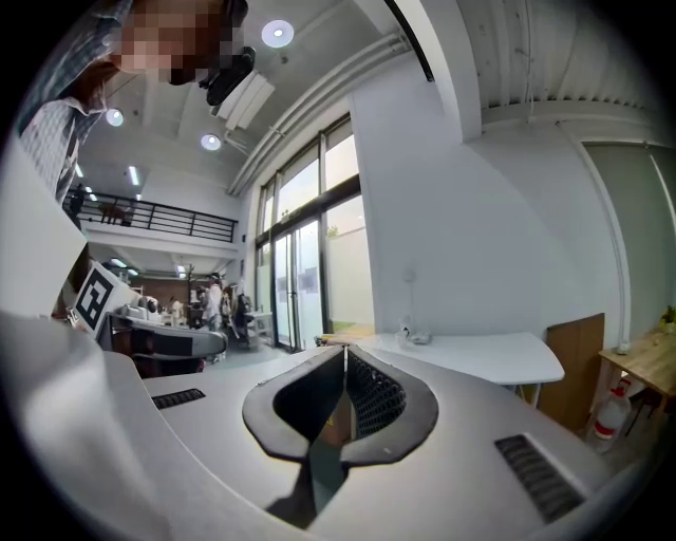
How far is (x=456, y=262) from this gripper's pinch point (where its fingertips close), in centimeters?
130.0

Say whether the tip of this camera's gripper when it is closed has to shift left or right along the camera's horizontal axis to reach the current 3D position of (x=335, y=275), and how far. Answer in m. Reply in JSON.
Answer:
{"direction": "left", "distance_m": 0.106}

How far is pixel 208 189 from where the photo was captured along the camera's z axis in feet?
12.643

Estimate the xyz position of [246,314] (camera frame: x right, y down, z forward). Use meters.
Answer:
(-2.092, 0.989, 3.075)

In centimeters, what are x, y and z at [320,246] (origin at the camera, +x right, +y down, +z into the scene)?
(-34.9, -33.7, 241.5)

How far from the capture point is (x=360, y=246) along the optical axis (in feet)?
6.649

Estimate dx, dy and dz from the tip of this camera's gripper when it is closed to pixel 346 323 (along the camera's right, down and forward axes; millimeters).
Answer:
(55, 680, 1943)

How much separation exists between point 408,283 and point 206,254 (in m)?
5.197

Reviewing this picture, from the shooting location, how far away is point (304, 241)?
276.6cm

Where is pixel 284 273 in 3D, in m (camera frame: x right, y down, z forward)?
(-1.153, 0.088, 3.023)

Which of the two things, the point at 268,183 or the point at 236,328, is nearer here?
the point at 236,328

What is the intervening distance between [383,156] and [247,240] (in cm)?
386.8

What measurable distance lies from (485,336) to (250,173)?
585.4cm

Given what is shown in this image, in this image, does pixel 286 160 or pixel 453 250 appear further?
pixel 286 160

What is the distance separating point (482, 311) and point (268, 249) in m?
3.862

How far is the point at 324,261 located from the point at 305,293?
0.658 m

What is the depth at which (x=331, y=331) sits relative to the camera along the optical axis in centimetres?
218.5

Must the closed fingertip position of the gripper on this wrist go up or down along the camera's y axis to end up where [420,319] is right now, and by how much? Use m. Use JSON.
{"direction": "down", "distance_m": 0.365}

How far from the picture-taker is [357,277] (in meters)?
2.002

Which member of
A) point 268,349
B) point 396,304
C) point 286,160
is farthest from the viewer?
point 286,160

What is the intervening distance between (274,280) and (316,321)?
1494 millimetres

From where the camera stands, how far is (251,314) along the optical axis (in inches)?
120.57

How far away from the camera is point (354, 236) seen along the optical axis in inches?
83.01

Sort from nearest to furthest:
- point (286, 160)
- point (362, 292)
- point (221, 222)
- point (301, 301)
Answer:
point (362, 292)
point (301, 301)
point (286, 160)
point (221, 222)

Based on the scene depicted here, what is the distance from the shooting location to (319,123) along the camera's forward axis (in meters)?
2.661

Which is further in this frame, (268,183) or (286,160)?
(268,183)

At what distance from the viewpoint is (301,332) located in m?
2.597
